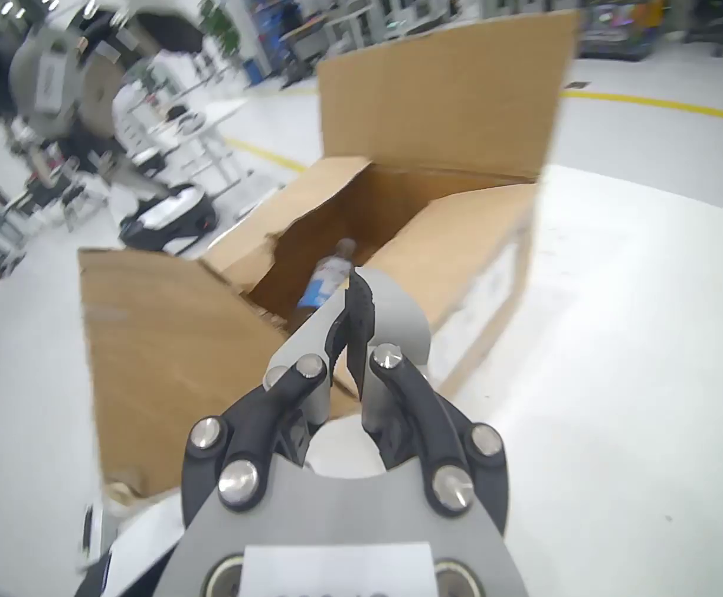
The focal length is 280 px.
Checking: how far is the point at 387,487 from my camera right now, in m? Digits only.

0.059

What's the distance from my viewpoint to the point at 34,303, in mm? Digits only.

2412

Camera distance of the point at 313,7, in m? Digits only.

4.208

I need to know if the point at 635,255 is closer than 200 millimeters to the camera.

no

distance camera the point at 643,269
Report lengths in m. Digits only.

0.326

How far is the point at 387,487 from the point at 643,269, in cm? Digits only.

42.9

